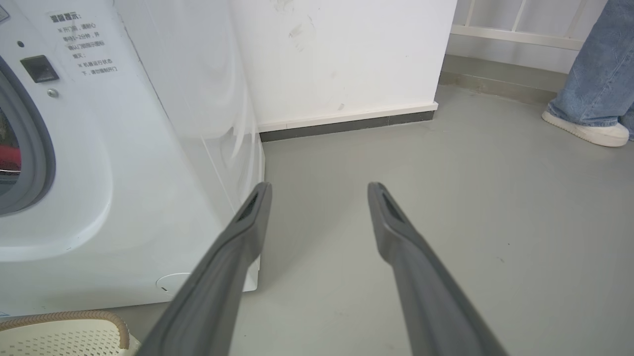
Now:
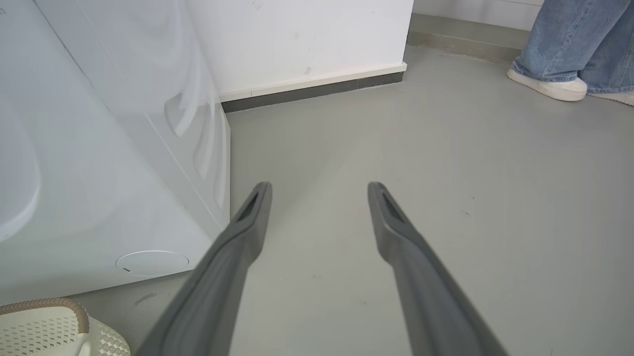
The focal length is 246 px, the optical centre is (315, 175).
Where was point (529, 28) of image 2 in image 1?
[566, 71]
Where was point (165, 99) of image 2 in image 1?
[220, 134]
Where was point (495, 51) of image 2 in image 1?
[528, 92]
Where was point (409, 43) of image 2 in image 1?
[440, 83]
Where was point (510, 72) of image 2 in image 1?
[545, 114]
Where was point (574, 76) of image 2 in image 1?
[615, 121]
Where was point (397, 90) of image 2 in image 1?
[428, 128]
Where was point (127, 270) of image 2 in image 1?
[164, 289]
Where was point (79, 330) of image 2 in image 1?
[121, 345]
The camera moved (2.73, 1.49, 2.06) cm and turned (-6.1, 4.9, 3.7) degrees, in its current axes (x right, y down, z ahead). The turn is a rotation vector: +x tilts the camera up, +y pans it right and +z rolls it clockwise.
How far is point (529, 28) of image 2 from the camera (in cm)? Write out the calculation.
Match in image 1: (566, 71)
Lens distortion: too large to triangulate
Depth by eye ≈ 114.9 cm
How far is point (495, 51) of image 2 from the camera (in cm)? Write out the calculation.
Match in image 1: (528, 92)
Lens distortion: too large to triangulate
Depth by eye ≈ 106.3 cm
